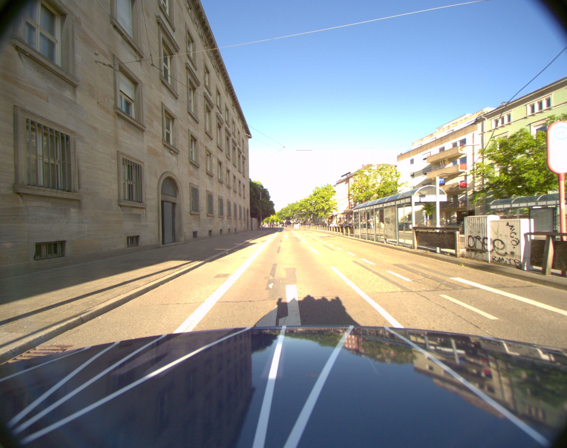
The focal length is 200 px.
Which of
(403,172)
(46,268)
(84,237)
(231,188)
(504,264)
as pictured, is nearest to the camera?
(504,264)

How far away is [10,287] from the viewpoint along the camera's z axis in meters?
5.05

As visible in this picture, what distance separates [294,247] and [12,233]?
11.5 meters

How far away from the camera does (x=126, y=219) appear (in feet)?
30.7

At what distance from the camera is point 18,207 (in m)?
5.57

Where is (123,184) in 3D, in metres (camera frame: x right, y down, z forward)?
(-7.38, -1.91, 9.09)

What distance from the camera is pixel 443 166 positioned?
3207 centimetres

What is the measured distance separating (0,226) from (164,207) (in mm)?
7547

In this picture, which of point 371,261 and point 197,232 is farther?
point 197,232

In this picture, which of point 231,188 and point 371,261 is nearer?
point 371,261

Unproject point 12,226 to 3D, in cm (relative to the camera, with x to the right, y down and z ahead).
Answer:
(-743, 1, 543)

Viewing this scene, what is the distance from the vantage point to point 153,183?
37.0ft

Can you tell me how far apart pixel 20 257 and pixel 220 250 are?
7635mm

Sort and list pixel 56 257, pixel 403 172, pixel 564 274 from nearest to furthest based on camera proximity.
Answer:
1. pixel 564 274
2. pixel 56 257
3. pixel 403 172

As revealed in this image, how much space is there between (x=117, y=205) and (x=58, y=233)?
2535mm

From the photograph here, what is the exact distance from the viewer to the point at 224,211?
956 inches

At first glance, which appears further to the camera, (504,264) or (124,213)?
(124,213)

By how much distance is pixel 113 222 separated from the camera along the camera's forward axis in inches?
339

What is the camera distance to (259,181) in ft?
202

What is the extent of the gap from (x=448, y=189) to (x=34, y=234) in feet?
139

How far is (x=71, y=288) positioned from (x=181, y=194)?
10.1 metres

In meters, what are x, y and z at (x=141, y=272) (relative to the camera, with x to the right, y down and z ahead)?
(-4.85, 1.58, 6.74)

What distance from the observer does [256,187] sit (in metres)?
55.7
